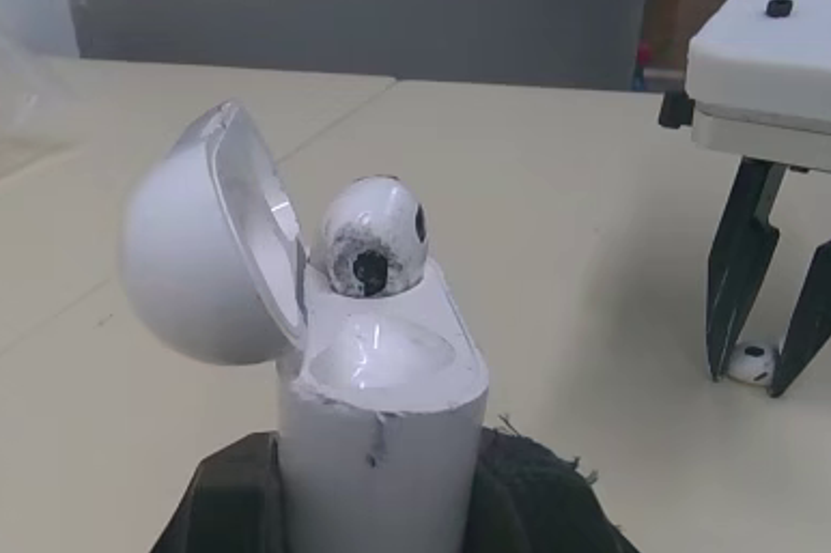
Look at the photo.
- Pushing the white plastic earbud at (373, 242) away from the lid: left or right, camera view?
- right
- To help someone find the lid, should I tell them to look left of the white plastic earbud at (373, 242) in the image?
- yes
